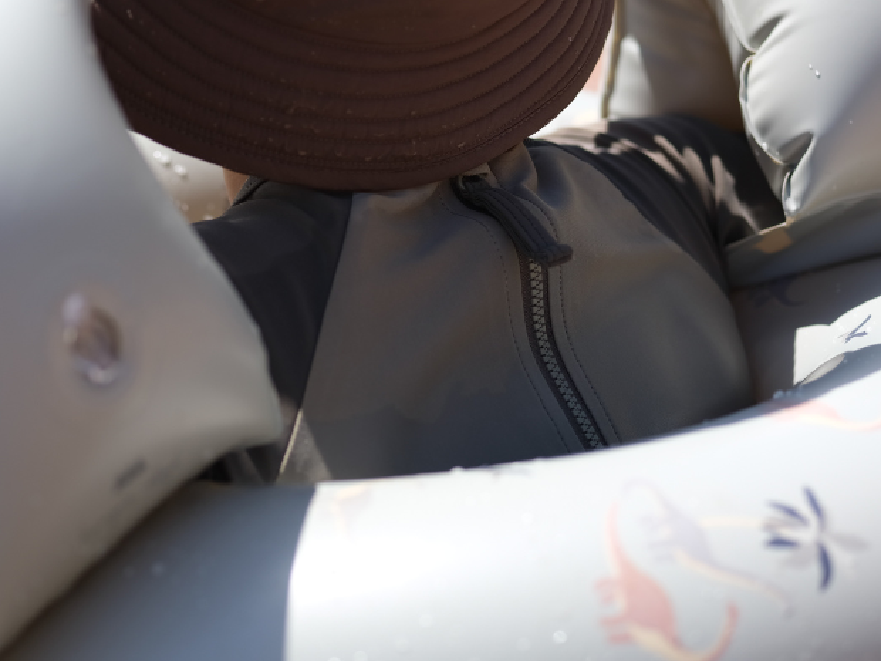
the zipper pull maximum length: 50mm
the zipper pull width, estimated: 12mm
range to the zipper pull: 993mm
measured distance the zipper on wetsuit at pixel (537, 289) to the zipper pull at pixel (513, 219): 28mm
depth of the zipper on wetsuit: 1002mm
